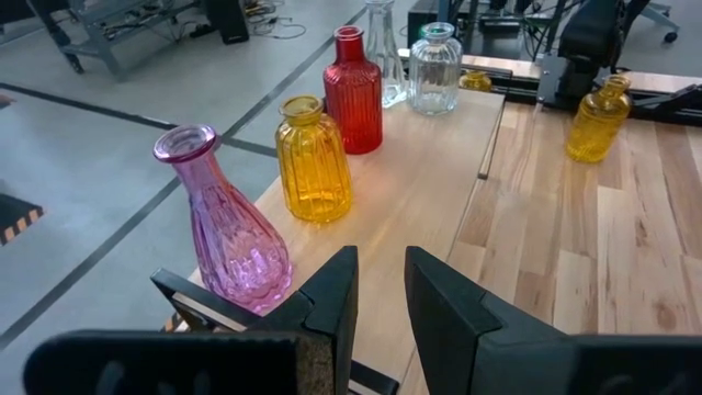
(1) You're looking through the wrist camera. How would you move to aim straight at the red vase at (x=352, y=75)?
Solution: 1.2 centimeters left; 5.3 centimeters up
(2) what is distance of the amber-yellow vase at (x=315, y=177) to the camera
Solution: 30.4 centimeters
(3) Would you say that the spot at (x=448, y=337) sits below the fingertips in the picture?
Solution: yes
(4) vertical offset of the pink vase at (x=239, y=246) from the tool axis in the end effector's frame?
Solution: 5.5 centimeters down
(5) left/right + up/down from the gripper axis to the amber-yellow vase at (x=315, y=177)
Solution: 4.3 centimeters left; 2.9 centimeters down
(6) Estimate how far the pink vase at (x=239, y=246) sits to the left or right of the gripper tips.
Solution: 8.7 centimeters left
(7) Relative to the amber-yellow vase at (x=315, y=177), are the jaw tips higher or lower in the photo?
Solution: lower
